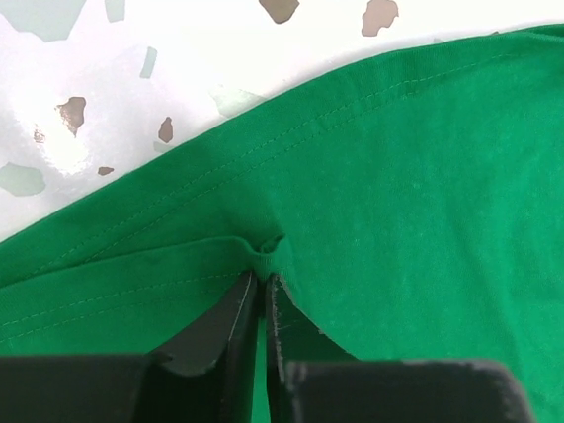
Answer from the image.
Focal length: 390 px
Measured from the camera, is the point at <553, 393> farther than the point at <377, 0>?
yes
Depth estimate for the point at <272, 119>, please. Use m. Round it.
0.14
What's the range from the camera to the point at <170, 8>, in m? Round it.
0.13
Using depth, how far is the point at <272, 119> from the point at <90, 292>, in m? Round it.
0.09
